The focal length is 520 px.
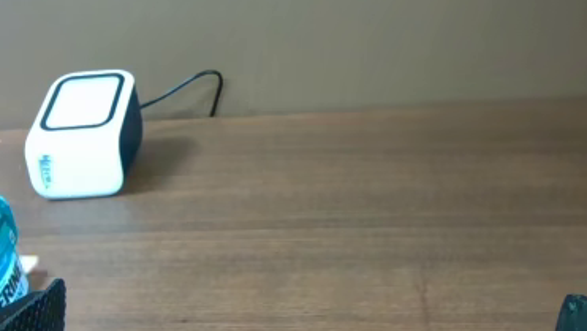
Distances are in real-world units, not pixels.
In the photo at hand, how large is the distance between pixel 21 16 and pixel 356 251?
481mm

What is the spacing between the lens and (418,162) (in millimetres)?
505

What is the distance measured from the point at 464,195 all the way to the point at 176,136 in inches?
12.84

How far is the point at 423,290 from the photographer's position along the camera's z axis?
1.165 ft

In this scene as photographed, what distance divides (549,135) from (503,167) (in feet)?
0.29

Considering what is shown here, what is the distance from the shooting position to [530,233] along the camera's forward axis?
397 mm

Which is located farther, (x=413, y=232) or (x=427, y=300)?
(x=413, y=232)

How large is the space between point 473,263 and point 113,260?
0.28 meters

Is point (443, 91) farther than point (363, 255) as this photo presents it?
Yes

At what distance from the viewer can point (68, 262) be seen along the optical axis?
1.363 feet

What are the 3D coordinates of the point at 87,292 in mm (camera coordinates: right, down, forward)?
(-149, 91, 384)

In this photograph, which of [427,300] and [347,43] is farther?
[347,43]

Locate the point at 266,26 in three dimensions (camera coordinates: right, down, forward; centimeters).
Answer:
(-3.1, -16.1, 58.6)

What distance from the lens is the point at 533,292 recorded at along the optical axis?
34.5 cm

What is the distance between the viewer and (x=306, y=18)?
0.58 m

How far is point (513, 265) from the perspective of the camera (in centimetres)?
36.7

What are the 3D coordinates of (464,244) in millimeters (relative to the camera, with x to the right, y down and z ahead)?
(131, 60, 392)

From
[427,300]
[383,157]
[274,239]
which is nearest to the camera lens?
[427,300]

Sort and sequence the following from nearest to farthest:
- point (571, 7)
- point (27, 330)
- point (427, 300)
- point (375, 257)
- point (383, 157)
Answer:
point (27, 330), point (427, 300), point (375, 257), point (383, 157), point (571, 7)

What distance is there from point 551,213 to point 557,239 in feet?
0.12

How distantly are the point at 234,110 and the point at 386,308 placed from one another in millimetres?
366

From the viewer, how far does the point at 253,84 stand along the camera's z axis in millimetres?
624

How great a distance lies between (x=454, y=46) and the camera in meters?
0.59
